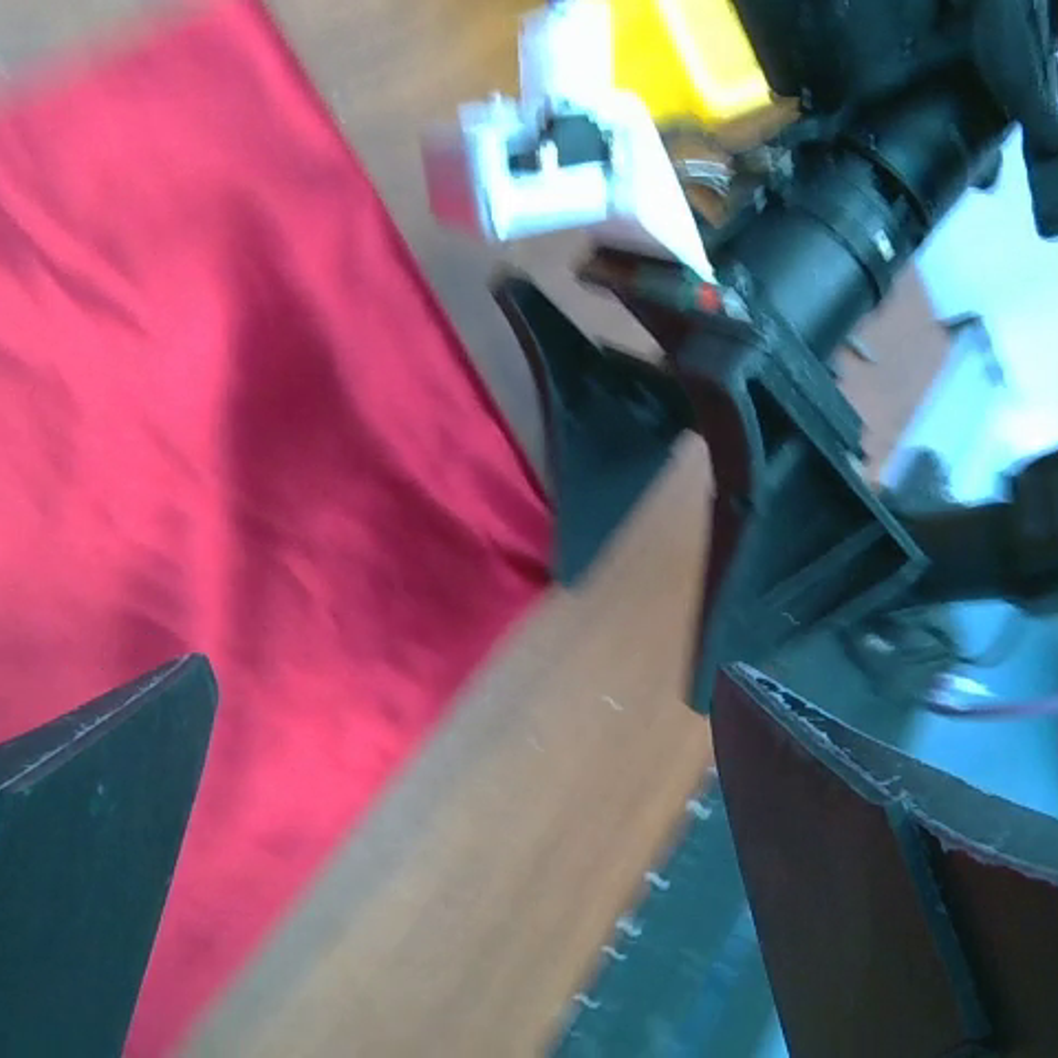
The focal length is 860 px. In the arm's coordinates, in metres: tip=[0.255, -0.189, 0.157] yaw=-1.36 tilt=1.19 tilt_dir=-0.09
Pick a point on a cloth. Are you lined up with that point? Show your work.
Cloth: at (135, 402)
Going straight down, the gripper lands at: (185, 708)
Error right in the picture: about -0.025 m
Error up in the picture: about 0.091 m
Picture right, in the arm's axes = (cos(yaw), sin(yaw)) = (cos(-1.36), sin(-1.36)) = (0.209, -0.978)
Picture up, in the arm's axes = (-sin(yaw), cos(yaw)) = (0.978, 0.209)
Move = error right * picture right + error up * picture up = -0.025 * (0.209, -0.978) + 0.091 * (0.978, 0.209) = (0.084, 0.043) m
Target = tip + move = (0.255, -0.189) + (0.084, 0.043) = (0.339, -0.146) m
Distance to move = sqrt(0.084^2 + 0.043^2) = 0.094 m
Lined up (within 0.02 m)? 0.094 >= 0.02, so no
